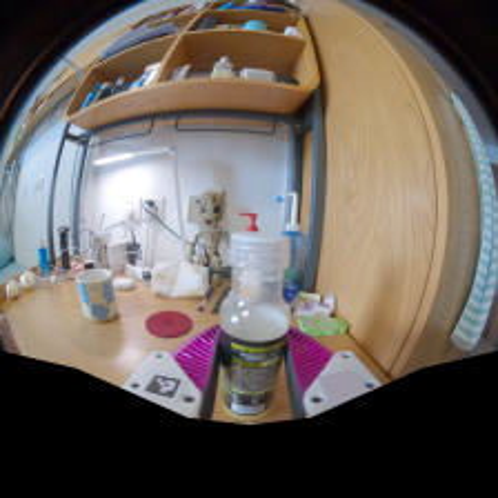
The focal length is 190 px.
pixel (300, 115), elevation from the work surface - 52.2 centimetres
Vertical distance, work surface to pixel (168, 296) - 0.0 centimetres
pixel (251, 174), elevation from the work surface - 33.6 centimetres
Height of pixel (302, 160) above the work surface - 39.4 centimetres
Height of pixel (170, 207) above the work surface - 21.2 centimetres
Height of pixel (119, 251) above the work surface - 7.2 centimetres
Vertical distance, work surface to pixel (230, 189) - 27.7 centimetres
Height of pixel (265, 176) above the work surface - 33.3 centimetres
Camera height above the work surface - 19.8 centimetres
